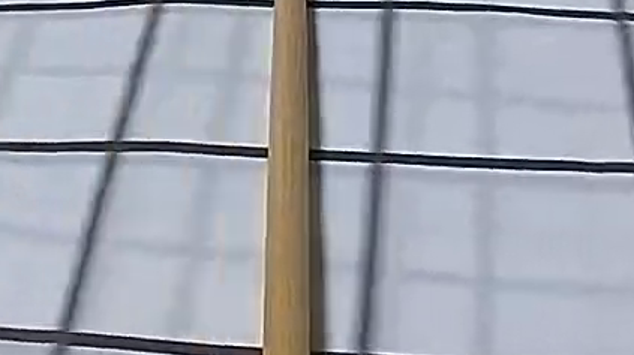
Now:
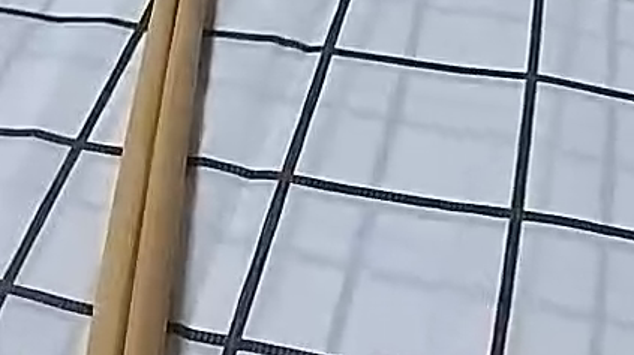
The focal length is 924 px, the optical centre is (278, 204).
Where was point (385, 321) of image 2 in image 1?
out of view
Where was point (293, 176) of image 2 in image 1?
out of view
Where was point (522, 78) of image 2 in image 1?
[151, 3]
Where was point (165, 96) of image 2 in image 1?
out of view
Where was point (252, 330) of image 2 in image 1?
out of view
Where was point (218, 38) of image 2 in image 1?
out of view
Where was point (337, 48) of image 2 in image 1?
out of view
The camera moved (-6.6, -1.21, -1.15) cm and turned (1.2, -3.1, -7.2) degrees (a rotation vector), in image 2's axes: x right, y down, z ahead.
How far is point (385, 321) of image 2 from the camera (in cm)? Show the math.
In image 1: out of view, so can't triangulate
Estimated depth ≈ 16.6 cm
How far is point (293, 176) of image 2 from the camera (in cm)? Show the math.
In image 1: out of view, so can't triangulate
Estimated depth ≈ 18.8 cm
